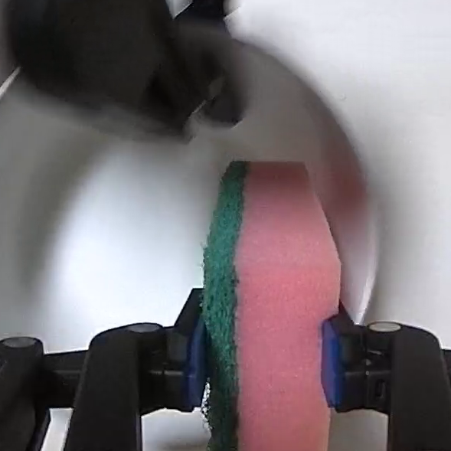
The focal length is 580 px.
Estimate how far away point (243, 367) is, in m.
0.115
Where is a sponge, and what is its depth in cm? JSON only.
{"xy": [269, 259], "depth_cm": 11.8}
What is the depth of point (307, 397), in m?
0.117
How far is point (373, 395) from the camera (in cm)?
9.6
